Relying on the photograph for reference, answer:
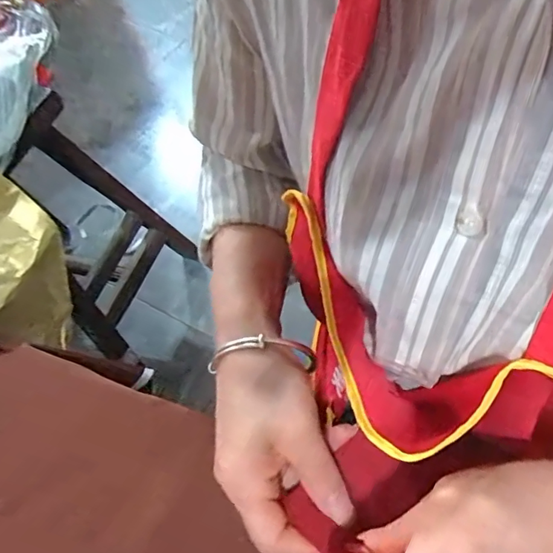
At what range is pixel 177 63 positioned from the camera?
172.6 centimetres

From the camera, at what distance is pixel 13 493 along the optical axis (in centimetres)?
32.9

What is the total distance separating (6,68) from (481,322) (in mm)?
731

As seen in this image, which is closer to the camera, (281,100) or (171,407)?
(281,100)

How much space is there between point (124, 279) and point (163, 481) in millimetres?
672

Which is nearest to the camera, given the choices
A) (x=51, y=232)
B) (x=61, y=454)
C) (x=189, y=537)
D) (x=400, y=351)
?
(x=400, y=351)

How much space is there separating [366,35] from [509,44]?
53mm

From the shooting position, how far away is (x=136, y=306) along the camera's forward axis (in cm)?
96.8

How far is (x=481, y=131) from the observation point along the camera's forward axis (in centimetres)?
15.9

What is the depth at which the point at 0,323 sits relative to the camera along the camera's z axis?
47.6cm

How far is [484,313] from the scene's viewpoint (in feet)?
0.601

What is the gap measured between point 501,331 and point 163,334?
911 millimetres

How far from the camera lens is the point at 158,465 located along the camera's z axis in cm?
32.5

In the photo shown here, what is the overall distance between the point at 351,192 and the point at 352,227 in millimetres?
14

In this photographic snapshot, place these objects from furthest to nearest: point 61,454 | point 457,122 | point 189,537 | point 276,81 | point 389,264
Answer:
point 61,454, point 189,537, point 276,81, point 389,264, point 457,122

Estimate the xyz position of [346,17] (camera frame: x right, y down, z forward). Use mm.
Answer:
(27, -96, 179)

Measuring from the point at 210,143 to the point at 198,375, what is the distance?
71.0cm

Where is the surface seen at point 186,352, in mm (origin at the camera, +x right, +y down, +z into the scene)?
(-174, 157, 1005)

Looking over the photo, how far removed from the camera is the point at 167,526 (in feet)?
0.993

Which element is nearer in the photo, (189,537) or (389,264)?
(389,264)

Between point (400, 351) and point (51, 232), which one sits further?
point (51, 232)

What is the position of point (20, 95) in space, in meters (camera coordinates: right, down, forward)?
(-0.318, -0.229, 0.680)

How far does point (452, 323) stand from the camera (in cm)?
19.2
